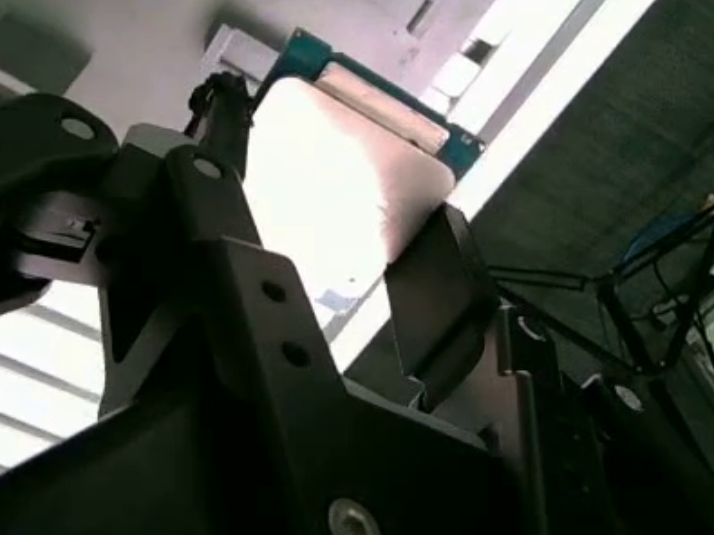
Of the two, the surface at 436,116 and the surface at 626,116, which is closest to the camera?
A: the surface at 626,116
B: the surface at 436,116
B: the surface at 436,116

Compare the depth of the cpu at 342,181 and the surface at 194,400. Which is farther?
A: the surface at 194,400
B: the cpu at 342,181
B: the cpu at 342,181

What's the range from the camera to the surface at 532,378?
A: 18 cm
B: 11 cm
B: 11 cm

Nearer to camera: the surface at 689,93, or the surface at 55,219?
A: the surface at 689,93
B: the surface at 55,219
B: the surface at 55,219

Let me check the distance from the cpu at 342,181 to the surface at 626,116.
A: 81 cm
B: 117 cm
B: 117 cm

